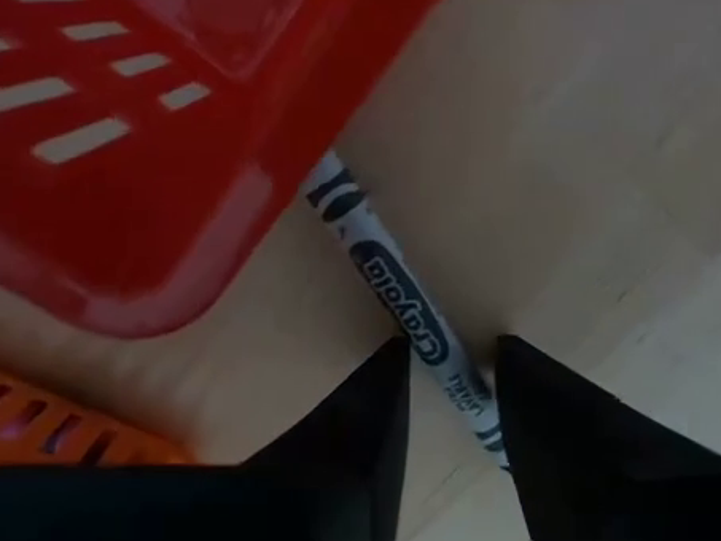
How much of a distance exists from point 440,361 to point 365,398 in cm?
3.5

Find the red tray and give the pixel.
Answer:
[126, 139]

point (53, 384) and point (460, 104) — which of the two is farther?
point (53, 384)

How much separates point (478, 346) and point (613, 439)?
0.046 m

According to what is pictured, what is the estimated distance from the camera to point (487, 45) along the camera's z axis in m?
0.086

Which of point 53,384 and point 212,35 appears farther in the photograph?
point 53,384

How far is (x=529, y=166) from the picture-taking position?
3.65 inches

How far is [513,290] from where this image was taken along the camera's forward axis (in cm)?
10.1

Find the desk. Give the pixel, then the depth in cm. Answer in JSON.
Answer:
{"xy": [682, 169], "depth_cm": 9.2}

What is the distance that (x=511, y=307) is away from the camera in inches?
4.04

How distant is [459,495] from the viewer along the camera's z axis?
120mm

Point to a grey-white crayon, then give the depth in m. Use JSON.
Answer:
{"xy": [401, 304], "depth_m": 0.101}

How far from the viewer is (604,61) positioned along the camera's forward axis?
3.38 inches

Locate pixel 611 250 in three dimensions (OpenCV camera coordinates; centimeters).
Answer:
(4.9, -0.4, 9.8)

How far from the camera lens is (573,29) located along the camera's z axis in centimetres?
8.4

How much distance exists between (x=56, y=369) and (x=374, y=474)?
3.22 inches

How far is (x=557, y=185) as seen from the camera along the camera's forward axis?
9.4cm

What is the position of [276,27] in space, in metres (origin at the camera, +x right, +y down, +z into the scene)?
(-0.013, -0.038, 0.082)

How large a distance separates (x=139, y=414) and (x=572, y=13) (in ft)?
0.377

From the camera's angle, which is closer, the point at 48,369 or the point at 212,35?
the point at 212,35
